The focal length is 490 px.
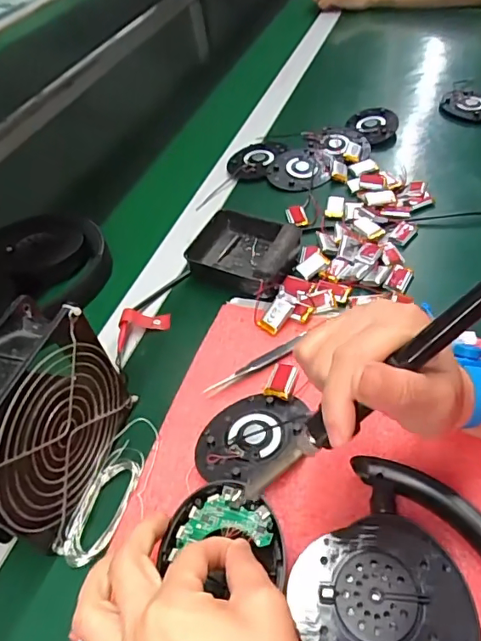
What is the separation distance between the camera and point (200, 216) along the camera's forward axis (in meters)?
0.55

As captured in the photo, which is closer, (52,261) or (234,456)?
(234,456)

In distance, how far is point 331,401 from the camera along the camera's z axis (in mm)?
226

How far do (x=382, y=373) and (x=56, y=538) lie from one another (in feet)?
0.81

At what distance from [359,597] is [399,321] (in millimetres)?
142

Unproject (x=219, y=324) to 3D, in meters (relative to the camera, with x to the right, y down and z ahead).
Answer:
(-0.017, 0.003, 0.430)

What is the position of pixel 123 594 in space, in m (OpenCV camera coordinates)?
(-0.056, 0.132, 0.242)

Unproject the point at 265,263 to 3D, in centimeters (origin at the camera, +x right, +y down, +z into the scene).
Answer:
(2.3, -5.1, 43.3)

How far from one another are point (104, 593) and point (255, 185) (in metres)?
0.45

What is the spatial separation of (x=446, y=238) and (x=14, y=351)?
1.336 ft

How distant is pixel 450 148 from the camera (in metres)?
0.60

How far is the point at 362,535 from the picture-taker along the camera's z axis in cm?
26.8

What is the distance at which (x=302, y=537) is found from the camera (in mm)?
306

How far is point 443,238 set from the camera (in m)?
0.49

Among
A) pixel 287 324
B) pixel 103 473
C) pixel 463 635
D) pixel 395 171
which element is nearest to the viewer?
pixel 463 635

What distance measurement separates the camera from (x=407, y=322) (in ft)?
0.77

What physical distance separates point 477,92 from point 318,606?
69.0 cm

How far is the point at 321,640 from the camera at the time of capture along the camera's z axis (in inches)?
9.44

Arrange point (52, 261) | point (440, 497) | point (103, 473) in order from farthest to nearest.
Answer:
point (52, 261), point (103, 473), point (440, 497)

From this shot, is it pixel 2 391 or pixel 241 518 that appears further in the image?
pixel 241 518

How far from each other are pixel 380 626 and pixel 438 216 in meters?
0.39

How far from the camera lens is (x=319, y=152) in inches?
23.55
